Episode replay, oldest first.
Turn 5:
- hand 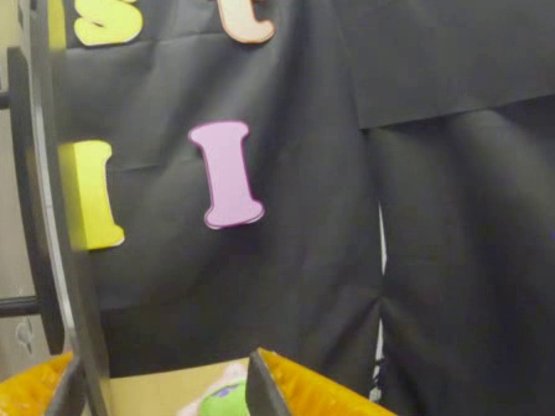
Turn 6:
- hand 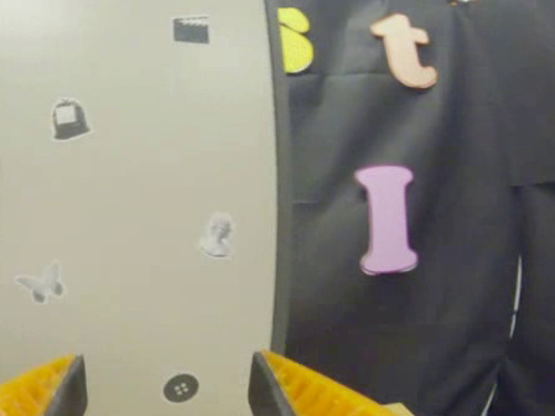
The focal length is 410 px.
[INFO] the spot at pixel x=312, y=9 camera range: 100.4 cm
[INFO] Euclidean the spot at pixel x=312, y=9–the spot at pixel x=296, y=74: 25.6 cm
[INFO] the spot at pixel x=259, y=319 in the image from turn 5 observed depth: 99.0 cm
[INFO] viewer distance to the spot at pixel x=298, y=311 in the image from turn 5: 101.1 cm
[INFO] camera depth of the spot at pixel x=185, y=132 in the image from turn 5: 92.2 cm
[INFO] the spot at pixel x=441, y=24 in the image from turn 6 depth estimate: 99.2 cm
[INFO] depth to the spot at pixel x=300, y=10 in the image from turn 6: 99.5 cm
